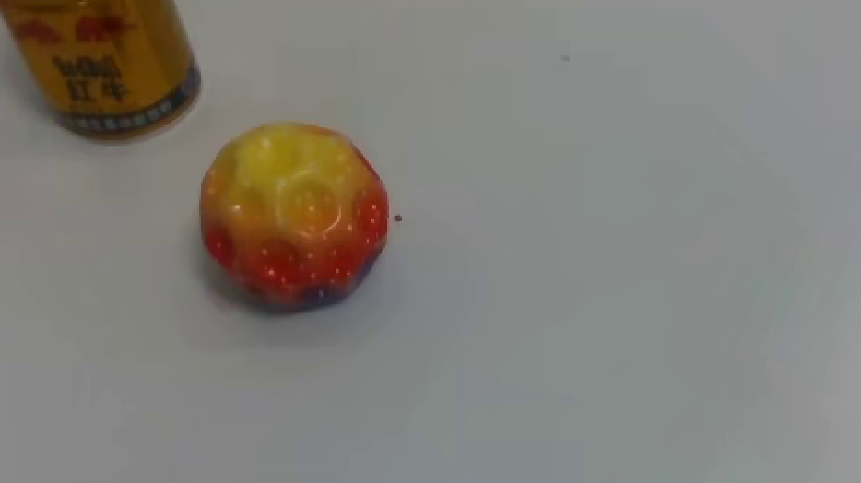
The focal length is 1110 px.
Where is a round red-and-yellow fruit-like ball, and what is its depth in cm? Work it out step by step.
Pixel: (292, 200)
Opposite edges: (231, 275), (356, 150)
Span in the image = √((356 - 231)² + (275 - 150)²) = 177 px
Real span ≈ 5.6 cm
Depth = focal length · real span / span in the image = 1110 · 5.6 / 177 = 35.1 cm
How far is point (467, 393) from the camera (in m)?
0.362
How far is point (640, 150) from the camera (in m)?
0.427
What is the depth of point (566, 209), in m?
0.409
